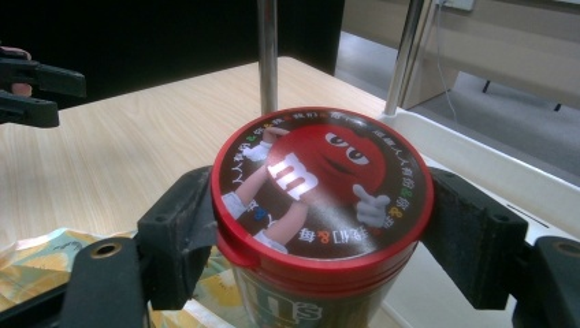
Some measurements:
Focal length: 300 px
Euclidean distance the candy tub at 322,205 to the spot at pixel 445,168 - 0.29 m
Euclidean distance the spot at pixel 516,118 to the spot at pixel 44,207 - 2.24 m
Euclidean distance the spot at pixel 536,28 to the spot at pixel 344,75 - 1.15 m
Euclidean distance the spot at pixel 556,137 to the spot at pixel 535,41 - 0.72 m
